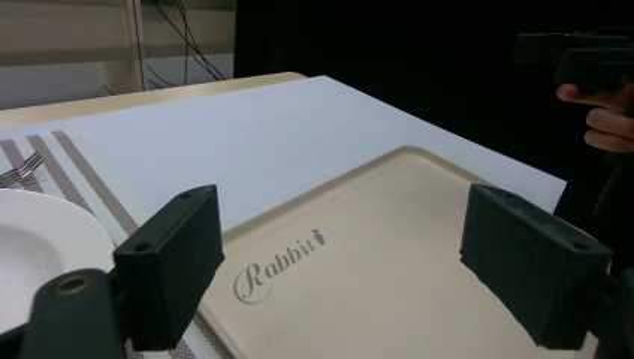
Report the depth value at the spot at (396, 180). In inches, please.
16.5 inches

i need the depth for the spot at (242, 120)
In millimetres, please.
492 millimetres

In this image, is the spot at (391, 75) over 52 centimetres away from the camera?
Yes

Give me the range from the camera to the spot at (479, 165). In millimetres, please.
508 millimetres

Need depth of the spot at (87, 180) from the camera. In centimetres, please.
32.1 centimetres

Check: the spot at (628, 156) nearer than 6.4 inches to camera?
No

